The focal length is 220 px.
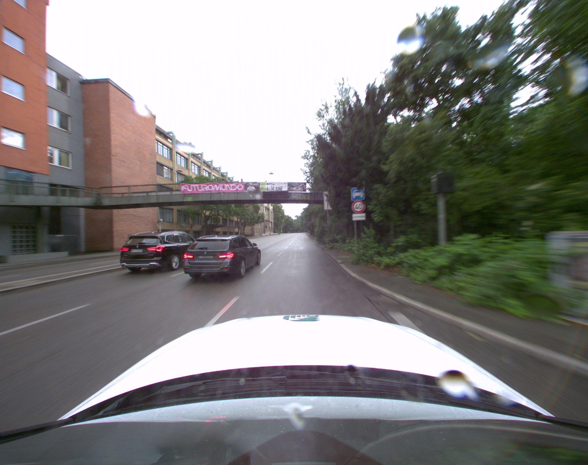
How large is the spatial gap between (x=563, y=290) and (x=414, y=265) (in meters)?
3.40

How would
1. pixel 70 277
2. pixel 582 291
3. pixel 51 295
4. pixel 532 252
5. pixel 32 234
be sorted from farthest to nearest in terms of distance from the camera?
pixel 32 234 → pixel 70 277 → pixel 51 295 → pixel 532 252 → pixel 582 291

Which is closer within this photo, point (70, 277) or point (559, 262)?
point (559, 262)

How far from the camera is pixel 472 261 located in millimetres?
5493

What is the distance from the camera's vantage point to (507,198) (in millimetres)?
6896

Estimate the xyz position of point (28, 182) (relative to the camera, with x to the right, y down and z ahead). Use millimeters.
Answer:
(-19214, -3422, 15677)

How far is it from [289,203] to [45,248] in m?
22.1

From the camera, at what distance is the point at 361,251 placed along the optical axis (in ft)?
30.5

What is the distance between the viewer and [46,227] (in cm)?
1929

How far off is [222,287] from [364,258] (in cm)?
576

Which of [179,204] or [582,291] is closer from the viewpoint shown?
[582,291]

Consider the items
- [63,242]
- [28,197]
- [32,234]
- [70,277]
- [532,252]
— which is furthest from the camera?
[63,242]

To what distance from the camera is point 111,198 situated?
811 inches

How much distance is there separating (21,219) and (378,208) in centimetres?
2708

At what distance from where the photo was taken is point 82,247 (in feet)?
80.4

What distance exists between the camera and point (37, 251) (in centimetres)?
1824

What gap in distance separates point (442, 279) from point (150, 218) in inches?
1385

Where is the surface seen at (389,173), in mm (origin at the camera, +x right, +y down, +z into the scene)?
(3245, -2024, 7803)

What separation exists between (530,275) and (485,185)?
4.40 m

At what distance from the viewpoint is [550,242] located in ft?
12.9

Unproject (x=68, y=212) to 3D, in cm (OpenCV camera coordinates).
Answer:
(-2554, -201, 2451)

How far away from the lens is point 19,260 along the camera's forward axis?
54.5 feet

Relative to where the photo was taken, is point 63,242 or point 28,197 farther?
point 63,242
